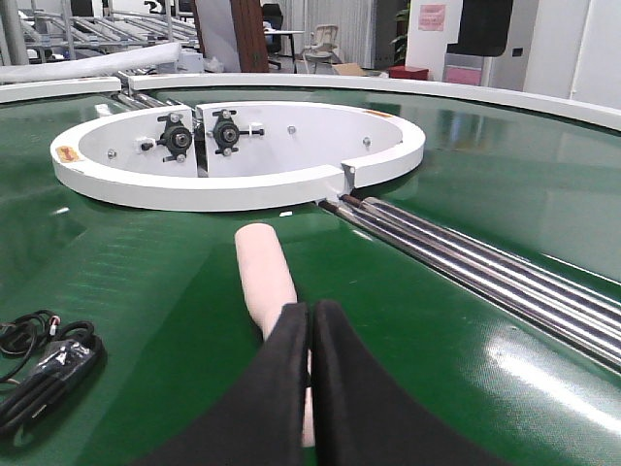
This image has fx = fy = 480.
(1) what's the real distance the spot at 498,441 to the spot at 50,274
Solution: ~417 mm
(2) distance from camera to the spot at 50,274?
Solution: ~474 mm
(3) Next, the distance between the spot at 368,149 and the spot at 473,359.
Solution: ~710 mm
(4) What's the depth of the spot at 286,361 in this frame?
Solution: ~88 mm
(5) Tell me the distance from the viewpoint to the spot at 388,390.
Solution: ~79 mm
(6) I need to know which is nearer the camera, the spot at 451,107 or the spot at 473,359.
Solution: the spot at 473,359
